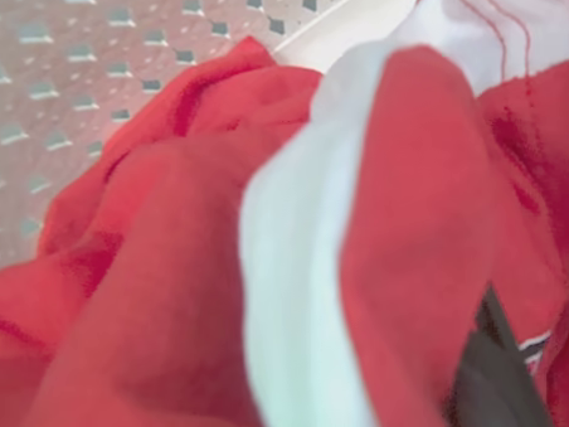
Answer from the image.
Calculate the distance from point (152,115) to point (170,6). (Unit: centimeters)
Straight line: 3 centimeters.
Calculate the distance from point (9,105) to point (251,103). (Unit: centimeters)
Straight line: 5 centimeters.
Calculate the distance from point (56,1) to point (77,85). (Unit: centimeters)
Straight line: 2 centimeters.
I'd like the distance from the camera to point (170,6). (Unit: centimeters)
Somewhere near 14 centimeters.
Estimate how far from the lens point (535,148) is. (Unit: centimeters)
Around 11 centimeters.
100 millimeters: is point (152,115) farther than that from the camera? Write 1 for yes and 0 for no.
1
